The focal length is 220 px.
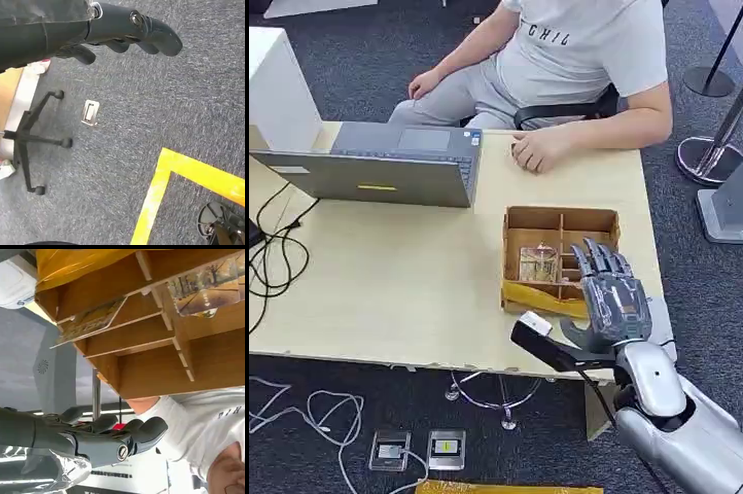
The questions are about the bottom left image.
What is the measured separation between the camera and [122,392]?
0.919 ft

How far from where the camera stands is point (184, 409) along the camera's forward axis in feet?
2.531

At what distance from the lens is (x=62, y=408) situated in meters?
1.217

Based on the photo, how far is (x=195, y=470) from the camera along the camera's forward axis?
77.2 centimetres

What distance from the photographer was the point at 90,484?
483.0 centimetres

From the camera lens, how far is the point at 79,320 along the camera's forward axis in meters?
0.179

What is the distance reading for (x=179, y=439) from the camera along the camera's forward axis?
747 millimetres
